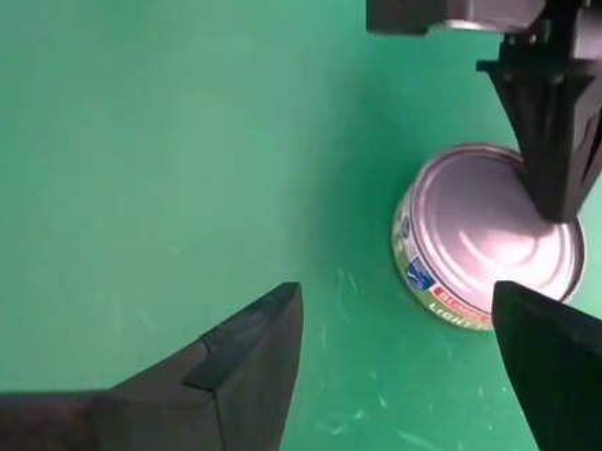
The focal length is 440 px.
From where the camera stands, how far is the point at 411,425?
17.8 centimetres

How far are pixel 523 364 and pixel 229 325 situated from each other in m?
0.059

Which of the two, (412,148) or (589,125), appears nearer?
(589,125)

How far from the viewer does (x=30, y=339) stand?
17.4 centimetres

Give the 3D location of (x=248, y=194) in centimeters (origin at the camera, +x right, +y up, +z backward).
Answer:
(-2.3, 1.4, -21.1)

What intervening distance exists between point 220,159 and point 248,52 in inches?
2.76

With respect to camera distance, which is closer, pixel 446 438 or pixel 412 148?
pixel 446 438

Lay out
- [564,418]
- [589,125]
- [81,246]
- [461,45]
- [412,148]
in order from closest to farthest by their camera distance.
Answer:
[564,418]
[589,125]
[81,246]
[412,148]
[461,45]

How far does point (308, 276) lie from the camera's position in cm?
19.8

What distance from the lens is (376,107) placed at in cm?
24.4

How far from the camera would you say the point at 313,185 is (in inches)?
8.59

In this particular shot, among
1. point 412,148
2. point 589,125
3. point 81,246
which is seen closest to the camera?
point 589,125

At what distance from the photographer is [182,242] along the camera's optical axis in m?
0.197

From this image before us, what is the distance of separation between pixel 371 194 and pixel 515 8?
0.377 ft

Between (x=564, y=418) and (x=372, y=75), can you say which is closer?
(x=564, y=418)

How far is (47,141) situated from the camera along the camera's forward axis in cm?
20.8

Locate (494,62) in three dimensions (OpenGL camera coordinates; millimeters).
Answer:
(80, 68, -174)

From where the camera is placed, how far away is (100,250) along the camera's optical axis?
0.627 ft

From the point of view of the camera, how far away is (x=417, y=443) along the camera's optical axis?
0.574ft

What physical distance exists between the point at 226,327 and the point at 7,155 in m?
0.169

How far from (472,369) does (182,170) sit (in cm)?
15.9

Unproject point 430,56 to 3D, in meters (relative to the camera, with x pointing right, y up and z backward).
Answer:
(0.081, 0.106, -0.268)

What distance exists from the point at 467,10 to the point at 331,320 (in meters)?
0.130
